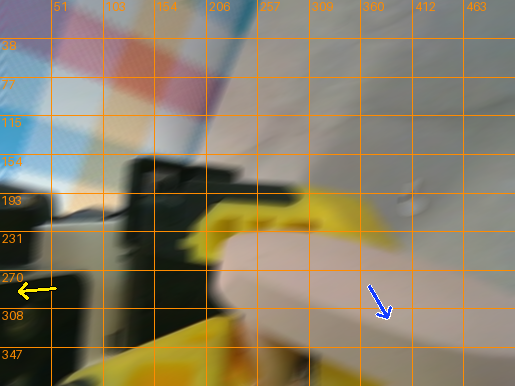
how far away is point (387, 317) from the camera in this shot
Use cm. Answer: From where the picture was taken, point (387, 317) is about 5.5 centimeters away.
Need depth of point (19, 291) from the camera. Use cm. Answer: The scene depth at point (19, 291) is 9.7 centimeters.
